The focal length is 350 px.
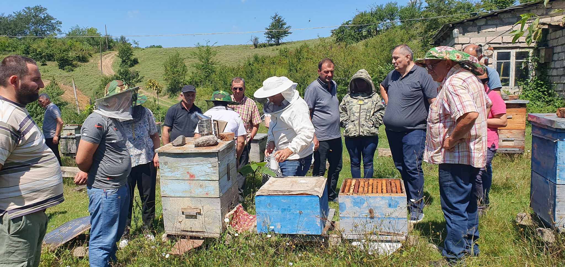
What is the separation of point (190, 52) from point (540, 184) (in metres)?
53.7

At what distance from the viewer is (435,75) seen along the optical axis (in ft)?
10.3

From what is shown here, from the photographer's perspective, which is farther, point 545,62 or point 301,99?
point 545,62

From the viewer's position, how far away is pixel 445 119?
9.86 ft

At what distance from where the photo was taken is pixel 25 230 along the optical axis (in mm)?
2379

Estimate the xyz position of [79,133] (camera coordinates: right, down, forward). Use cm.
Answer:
(-530, 1, 923)

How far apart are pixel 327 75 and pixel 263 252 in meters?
2.59

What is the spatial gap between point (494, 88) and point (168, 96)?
118ft

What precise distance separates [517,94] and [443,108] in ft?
39.1

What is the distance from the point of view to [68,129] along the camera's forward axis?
906 centimetres

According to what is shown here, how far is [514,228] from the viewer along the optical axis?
12.1 ft

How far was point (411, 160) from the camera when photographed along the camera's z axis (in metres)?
4.21

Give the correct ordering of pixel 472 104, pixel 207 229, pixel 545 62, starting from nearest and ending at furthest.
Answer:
pixel 472 104, pixel 207 229, pixel 545 62

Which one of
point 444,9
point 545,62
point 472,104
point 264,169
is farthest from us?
point 444,9

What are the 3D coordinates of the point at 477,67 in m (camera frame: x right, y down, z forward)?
(1.59, -0.54, 2.88)

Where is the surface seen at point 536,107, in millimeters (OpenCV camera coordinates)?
(8233, -850, 11469)

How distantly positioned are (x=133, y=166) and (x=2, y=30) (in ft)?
324

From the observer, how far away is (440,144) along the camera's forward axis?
3.04 m

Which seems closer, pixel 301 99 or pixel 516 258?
pixel 516 258

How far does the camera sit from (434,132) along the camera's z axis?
3074 millimetres

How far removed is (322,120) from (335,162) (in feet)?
2.24

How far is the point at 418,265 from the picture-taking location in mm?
2883
